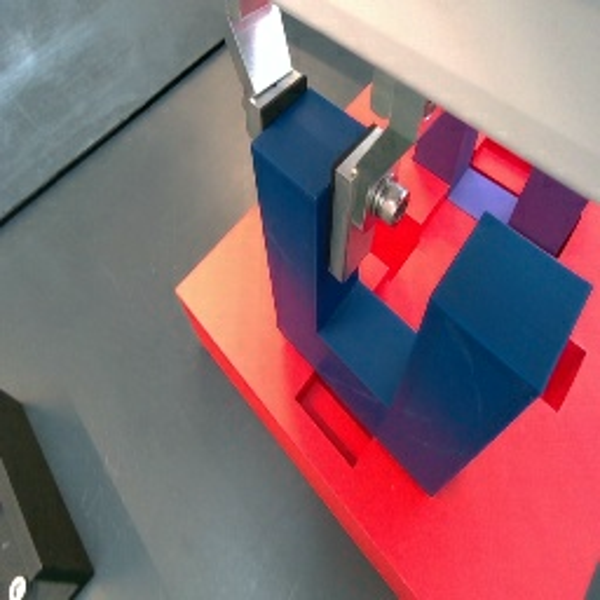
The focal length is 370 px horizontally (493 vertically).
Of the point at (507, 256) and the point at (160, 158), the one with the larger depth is the point at (160, 158).
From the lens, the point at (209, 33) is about 42 centimeters away.
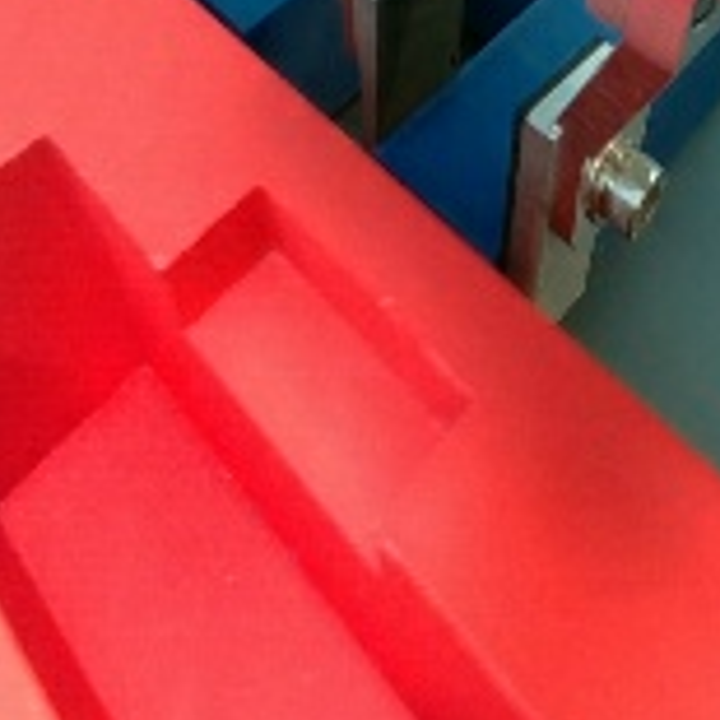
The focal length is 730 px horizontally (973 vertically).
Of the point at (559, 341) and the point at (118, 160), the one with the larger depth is the point at (118, 160).
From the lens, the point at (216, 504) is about 13 centimeters away.
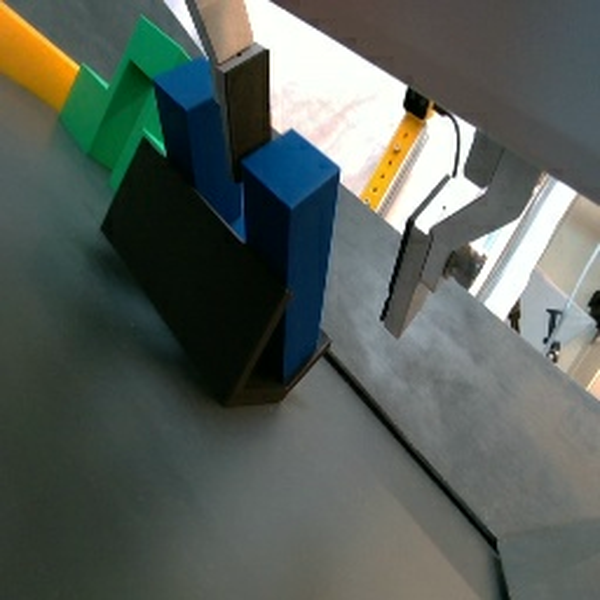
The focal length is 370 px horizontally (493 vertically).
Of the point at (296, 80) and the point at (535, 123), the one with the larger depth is the point at (296, 80).
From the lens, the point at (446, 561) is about 22 centimeters away.
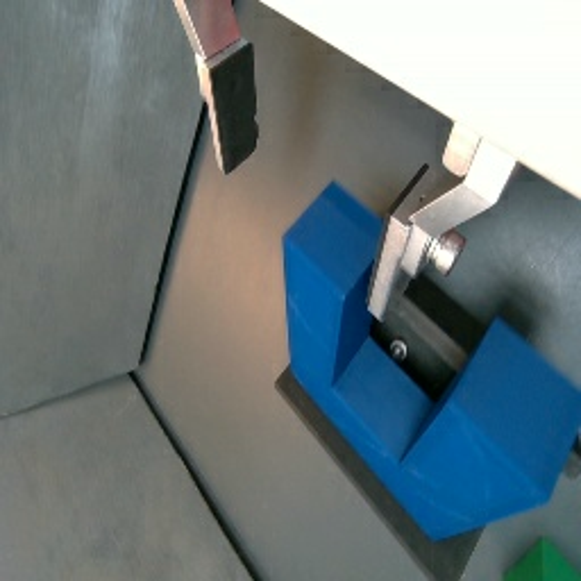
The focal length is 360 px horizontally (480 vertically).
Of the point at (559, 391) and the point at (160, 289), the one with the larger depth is the point at (160, 289).
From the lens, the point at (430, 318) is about 15 centimeters away.
